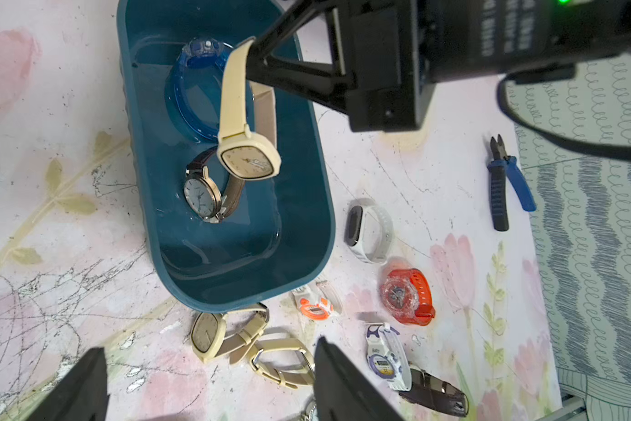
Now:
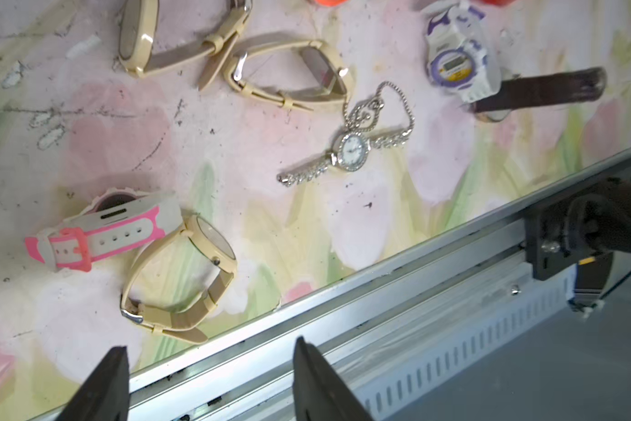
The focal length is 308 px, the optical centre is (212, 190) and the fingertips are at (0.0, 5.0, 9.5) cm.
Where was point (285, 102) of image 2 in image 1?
[281, 381]
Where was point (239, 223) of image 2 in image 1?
out of view
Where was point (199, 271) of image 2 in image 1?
out of view
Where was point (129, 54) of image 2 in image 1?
[205, 348]
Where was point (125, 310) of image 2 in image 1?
out of view
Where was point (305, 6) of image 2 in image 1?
[296, 312]
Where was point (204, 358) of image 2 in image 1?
out of view
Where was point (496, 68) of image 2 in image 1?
[407, 372]
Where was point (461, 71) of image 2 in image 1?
[387, 369]
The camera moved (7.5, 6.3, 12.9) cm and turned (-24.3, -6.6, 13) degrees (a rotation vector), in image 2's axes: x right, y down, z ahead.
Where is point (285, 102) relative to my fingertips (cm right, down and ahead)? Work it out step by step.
In image 1: (281, 381)
Lens distortion: small, but non-square pixels can throw off triangulation
Depth by eye ≈ 18.3 cm
Right of the camera ≈ 4.4 cm
Down from the camera ≈ -4.9 cm
From the fingertips = (right, down, depth) - fingertips = (4.4, -4.9, 18.3) - (0.0, 5.0, 9.5) = (4.4, -9.9, 8.8) cm
Would closing now pinch that exact spot? no
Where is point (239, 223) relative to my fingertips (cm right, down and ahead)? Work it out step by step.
In image 1: out of view, so can't triangulate
Depth by eye ≈ 19.8 cm
Right of the camera = (x - centre x) × depth / focal length = (239 - 212) × 19.8 / 308 = 1.7 cm
Down from the camera = (y - centre y) × depth / focal length = (223 - 190) × 19.8 / 308 = 2.1 cm
From the fingertips = (right, down, depth) - fingertips = (1.7, 2.1, 19.8) - (0.0, 5.0, 9.5) = (1.7, -2.9, 10.3) cm
Would closing now pinch that exact spot? no
